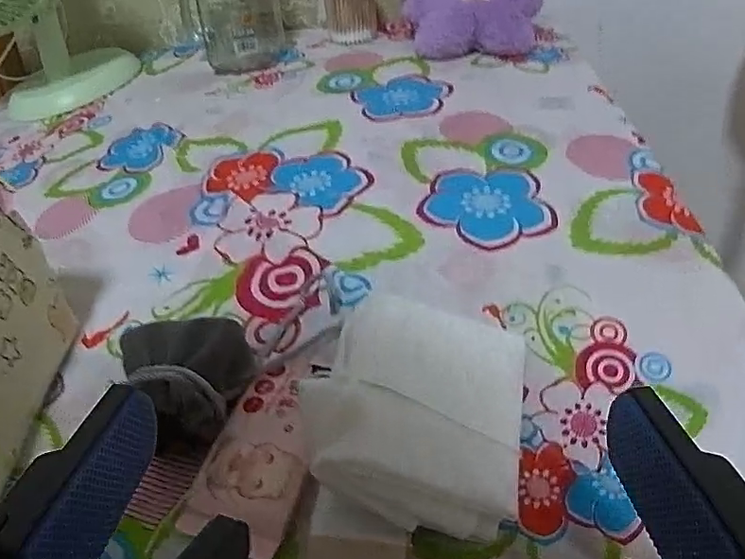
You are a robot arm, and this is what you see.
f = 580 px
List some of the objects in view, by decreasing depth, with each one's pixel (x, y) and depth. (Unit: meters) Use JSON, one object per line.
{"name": "dark gray pouch", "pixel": [194, 373], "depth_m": 0.209}
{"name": "white folded cloth", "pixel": [415, 422], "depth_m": 0.175}

